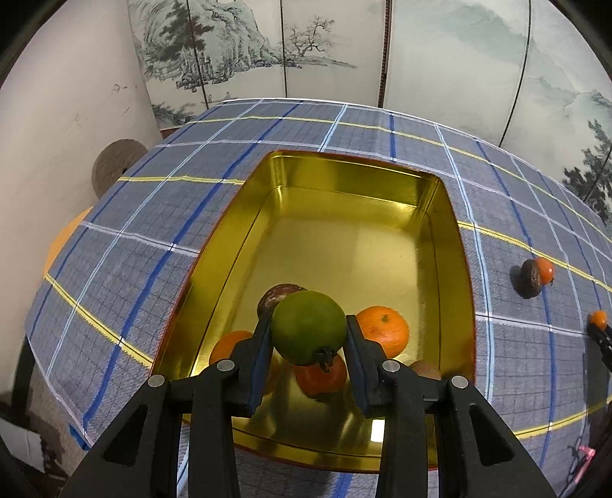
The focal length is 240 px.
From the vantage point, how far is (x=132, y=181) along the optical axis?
300 mm

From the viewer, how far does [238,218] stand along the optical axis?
0.611 ft

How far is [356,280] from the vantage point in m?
0.186

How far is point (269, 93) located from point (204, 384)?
122.6 centimetres

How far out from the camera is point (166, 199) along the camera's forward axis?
0.260 m

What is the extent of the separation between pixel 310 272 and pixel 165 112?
5.393ft

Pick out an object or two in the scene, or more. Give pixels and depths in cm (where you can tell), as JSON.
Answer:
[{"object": "green fruit", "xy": [308, 332], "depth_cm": 9.6}, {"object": "brown fruit", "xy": [275, 297]}, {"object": "gold tin", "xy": [344, 180], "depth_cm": 23.2}, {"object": "tomato", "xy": [319, 379], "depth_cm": 12.0}]

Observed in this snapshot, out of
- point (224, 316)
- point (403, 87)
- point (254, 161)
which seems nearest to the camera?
point (224, 316)

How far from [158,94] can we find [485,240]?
1.737 m

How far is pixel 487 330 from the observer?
15.2 centimetres

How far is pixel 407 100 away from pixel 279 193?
2.397 feet

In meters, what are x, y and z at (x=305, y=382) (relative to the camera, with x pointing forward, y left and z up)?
(0.122, 0.000, -0.071)

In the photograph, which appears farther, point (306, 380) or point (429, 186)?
point (429, 186)

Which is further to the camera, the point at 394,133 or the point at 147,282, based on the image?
the point at 394,133

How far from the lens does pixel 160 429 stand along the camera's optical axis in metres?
0.044

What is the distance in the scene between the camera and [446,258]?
0.169 meters

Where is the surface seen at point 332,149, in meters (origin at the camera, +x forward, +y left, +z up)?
(0.312, -0.037, 0.158)

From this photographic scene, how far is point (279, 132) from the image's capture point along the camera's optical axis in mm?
351
